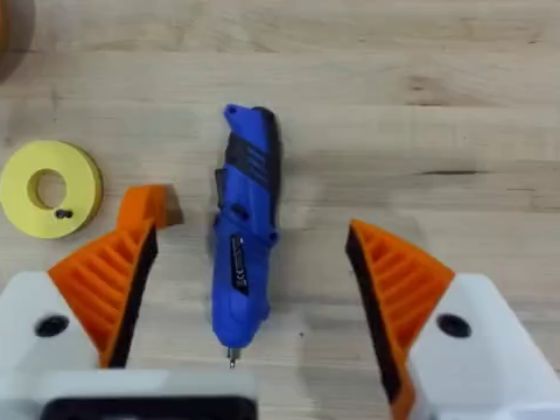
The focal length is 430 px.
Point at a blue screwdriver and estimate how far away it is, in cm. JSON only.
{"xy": [246, 238], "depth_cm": 34.7}
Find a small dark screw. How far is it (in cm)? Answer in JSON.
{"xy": [63, 216], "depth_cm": 36.9}
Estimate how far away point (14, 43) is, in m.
0.393
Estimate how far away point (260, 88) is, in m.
0.383
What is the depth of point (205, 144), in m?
0.387
